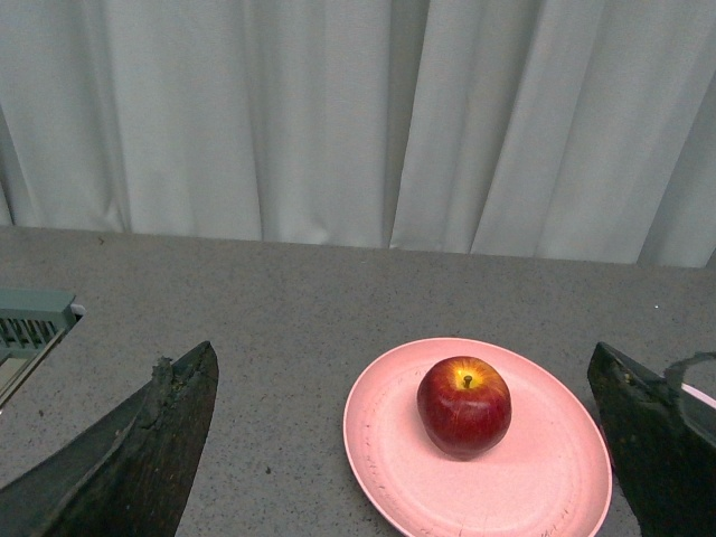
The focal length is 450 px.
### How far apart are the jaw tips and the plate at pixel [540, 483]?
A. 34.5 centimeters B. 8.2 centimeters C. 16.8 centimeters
A.

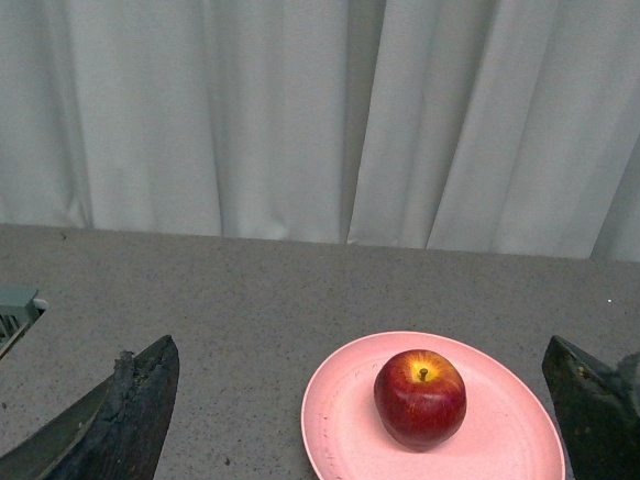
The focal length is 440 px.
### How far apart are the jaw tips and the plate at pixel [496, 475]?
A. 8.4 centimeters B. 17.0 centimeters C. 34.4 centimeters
C.

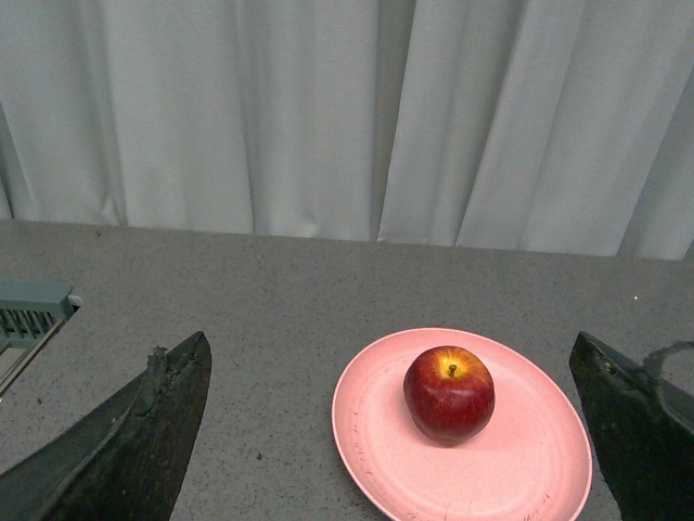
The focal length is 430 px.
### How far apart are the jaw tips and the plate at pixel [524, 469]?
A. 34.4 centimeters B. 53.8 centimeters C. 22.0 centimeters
A.

